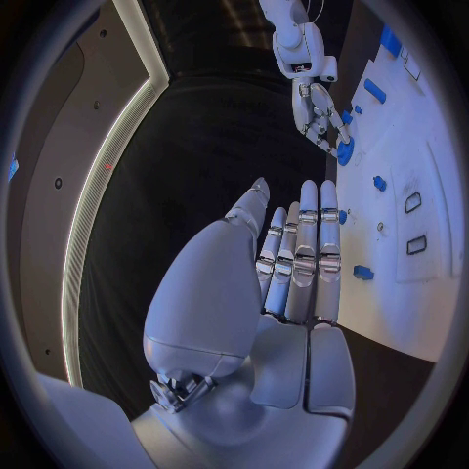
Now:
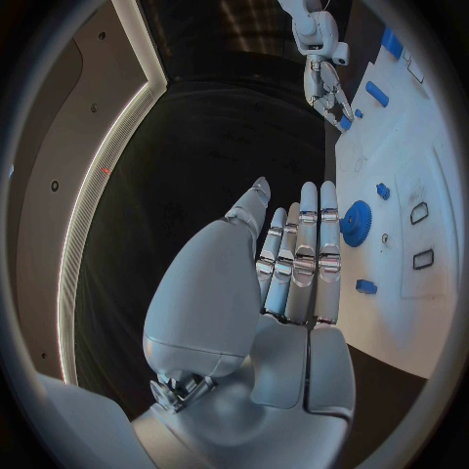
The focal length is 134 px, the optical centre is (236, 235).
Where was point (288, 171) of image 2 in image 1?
[290, 166]
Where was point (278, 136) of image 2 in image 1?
[280, 131]
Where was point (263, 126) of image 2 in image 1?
[265, 122]
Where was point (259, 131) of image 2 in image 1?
[261, 126]
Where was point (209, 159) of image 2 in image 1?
[212, 154]
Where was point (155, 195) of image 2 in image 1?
[159, 190]
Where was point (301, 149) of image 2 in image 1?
[303, 145]
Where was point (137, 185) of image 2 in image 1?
[140, 180]
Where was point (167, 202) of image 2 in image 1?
[171, 197]
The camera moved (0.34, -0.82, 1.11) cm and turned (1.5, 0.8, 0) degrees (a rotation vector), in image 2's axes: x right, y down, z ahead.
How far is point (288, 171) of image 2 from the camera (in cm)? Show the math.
Match in image 1: (290, 166)
Lens distortion: too large to triangulate
Depth by eye ≈ 63.1 cm
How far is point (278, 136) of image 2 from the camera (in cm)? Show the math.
Match in image 1: (280, 131)
Lens distortion: too large to triangulate
Depth by eye ≈ 68.5 cm
